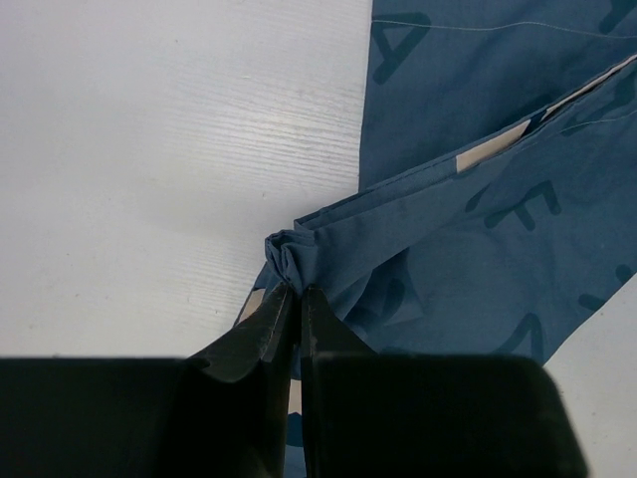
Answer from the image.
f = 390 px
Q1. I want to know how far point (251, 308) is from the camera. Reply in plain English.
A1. From the lens, point (251, 308) is about 30.6 centimeters away.

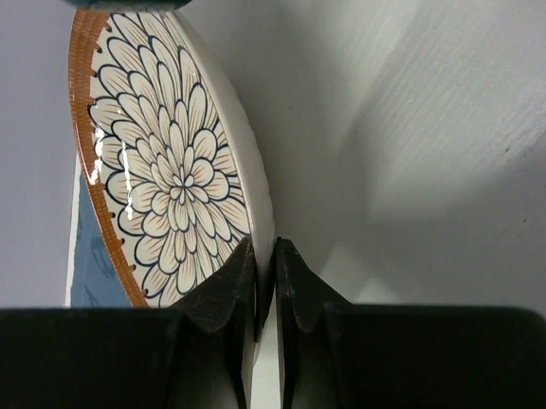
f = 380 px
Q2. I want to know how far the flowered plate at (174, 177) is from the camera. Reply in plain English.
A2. From the lens, the flowered plate at (174, 177) is about 21.7 centimeters away.

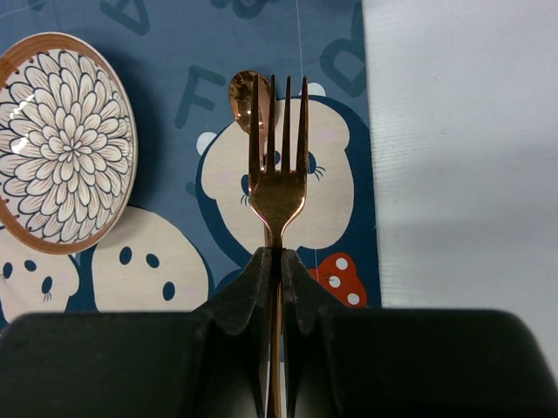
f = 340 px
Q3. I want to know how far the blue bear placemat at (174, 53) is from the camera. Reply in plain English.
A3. From the lens, the blue bear placemat at (174, 53) is about 30.4 centimeters away.

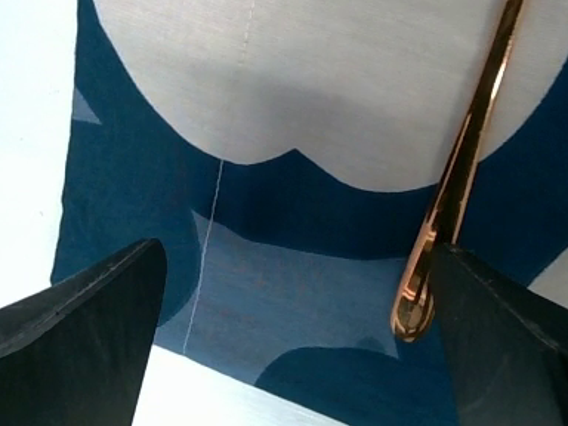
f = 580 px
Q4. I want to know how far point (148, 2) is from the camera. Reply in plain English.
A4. From the lens, point (148, 2) is about 14.9 centimeters away.

